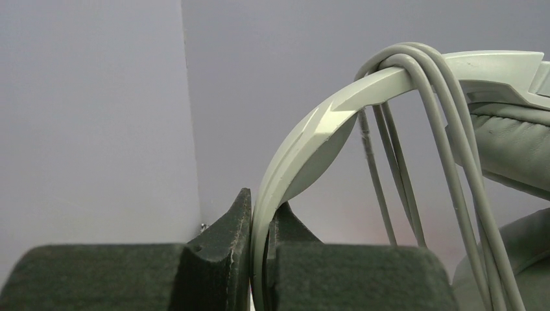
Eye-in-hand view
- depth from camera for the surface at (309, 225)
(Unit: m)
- 0.833 metres from the camera.
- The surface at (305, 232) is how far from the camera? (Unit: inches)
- About 3.4 inches from the camera.
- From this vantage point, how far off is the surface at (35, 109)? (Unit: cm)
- Approximately 30.8 centimetres.
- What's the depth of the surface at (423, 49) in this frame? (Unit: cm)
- Around 9.8 centimetres.
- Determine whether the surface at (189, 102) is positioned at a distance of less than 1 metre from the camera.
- yep
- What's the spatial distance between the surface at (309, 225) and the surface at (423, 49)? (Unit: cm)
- Approximately 77.3 centimetres.
